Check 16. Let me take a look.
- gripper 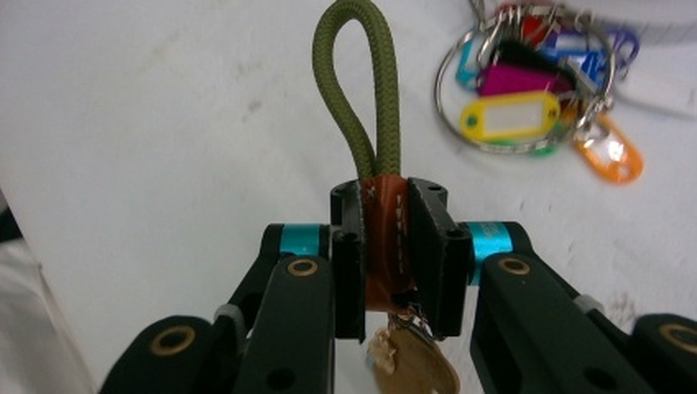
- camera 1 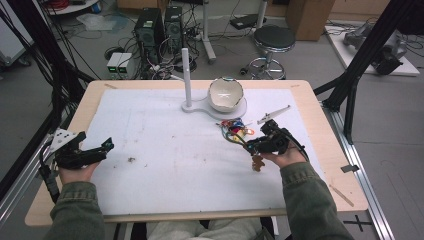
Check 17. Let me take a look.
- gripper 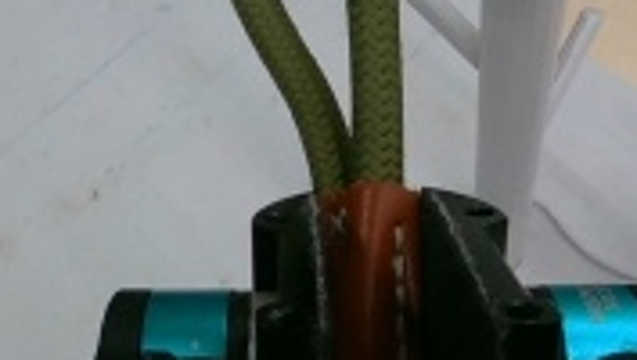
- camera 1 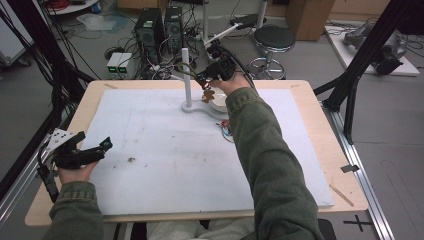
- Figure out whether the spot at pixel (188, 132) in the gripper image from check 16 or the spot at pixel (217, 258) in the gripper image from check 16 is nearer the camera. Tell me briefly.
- Pretty sure it's the spot at pixel (217, 258) in the gripper image from check 16.
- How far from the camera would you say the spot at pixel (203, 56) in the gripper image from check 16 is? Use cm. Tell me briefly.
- Depth: 24.8cm.
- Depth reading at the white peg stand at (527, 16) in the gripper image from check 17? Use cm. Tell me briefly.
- The depth is 18.7cm.
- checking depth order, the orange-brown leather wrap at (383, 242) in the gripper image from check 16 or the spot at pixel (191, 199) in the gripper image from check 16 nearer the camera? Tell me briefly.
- Going with the orange-brown leather wrap at (383, 242) in the gripper image from check 16.
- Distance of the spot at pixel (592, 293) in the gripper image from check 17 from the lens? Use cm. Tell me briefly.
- About 8.7cm from the camera.
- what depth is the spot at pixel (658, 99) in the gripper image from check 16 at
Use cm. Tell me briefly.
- The spot at pixel (658, 99) in the gripper image from check 16 sits about 18.2cm away.
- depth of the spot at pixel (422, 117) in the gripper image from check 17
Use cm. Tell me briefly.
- Somewhere near 37.3cm.
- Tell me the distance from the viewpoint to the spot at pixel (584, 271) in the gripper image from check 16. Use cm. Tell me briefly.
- That's 16.2cm.
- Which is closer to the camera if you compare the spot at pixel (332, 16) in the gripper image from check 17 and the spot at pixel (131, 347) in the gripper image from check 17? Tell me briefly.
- The closer one is the spot at pixel (131, 347) in the gripper image from check 17.
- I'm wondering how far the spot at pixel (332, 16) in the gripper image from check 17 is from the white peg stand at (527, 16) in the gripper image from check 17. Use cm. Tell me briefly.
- About 23.2cm apart.
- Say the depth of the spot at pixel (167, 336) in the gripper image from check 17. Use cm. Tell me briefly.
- The camera is 8.4cm from the spot at pixel (167, 336) in the gripper image from check 17.
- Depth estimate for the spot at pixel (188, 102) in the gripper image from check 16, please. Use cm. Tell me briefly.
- I'd say 23.7cm.
